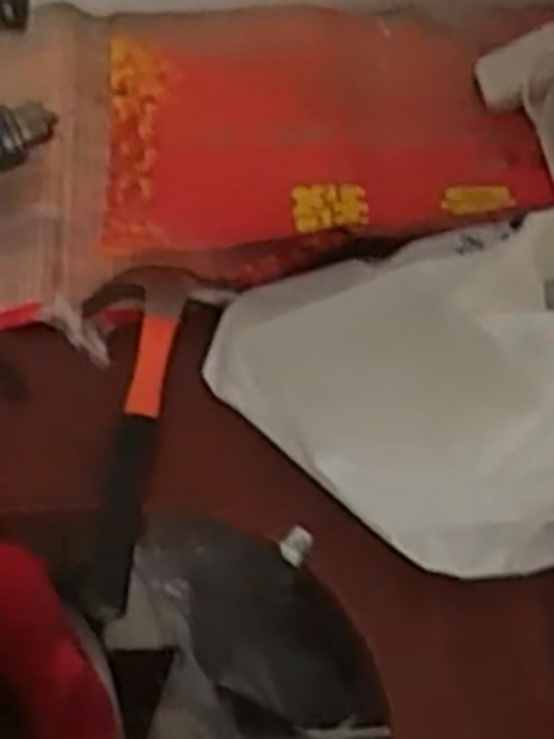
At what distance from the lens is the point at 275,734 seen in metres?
1.137

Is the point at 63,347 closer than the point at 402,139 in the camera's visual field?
Yes

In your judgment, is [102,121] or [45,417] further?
[102,121]

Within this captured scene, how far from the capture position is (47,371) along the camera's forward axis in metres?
0.732

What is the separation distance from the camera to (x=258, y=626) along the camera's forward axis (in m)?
1.158

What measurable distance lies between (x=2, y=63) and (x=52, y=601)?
0.430 metres

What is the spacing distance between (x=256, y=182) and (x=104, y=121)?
0.119 meters

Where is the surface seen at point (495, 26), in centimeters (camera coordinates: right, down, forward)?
(16.1, -25.1, 84.2)

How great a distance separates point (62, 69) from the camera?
845mm

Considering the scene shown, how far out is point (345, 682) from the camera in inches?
46.08

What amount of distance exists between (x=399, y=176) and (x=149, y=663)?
0.698 meters

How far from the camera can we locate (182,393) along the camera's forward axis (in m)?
0.709

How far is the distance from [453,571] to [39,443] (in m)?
0.274

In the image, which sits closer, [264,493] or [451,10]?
[264,493]

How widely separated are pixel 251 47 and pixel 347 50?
73 millimetres

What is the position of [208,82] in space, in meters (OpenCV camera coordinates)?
(-0.051, -0.213, 0.851)

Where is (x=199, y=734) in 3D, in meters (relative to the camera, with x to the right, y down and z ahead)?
(-0.079, 0.368, 1.110)

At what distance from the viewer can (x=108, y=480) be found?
27.70 inches

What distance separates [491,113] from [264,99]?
16.7 cm

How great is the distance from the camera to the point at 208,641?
117.2 cm

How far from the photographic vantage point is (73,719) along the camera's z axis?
888 millimetres
